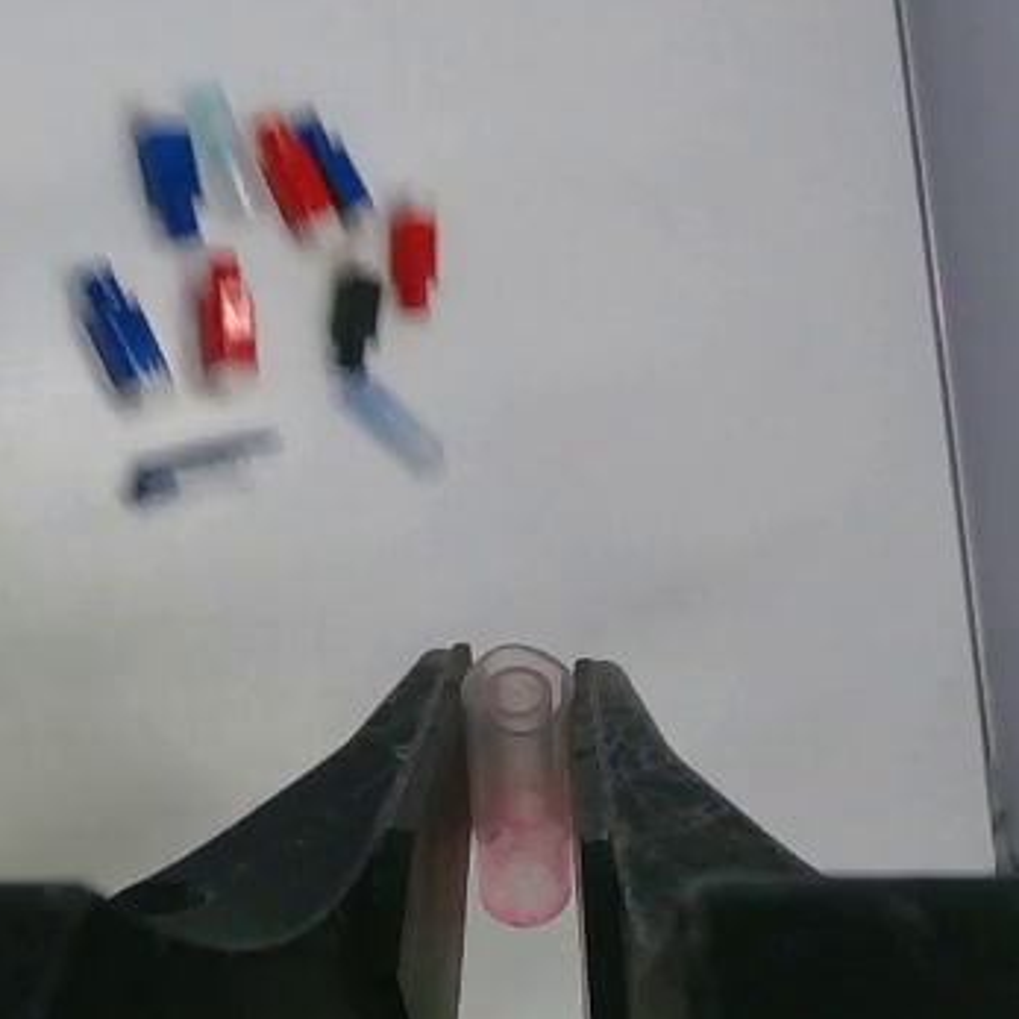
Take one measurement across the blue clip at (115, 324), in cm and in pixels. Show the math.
Actual size: about 3.4 cm
Opposite edges: (87, 268), (145, 383)
Apparent size = sqrt((145 - 87)^2 + (383 - 268)^2) = 129 px
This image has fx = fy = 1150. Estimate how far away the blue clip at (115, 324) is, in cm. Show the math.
Distance = focal length * actual size / apparent size = 1150 * 3.4 / 129 = 30.3 cm
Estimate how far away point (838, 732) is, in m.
0.584
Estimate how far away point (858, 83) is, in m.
0.603
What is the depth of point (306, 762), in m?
0.357
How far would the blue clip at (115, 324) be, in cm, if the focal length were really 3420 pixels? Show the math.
Distance = focal length * actual size / apparent size = 3420 * 3.4 / 129 = 90.1 cm
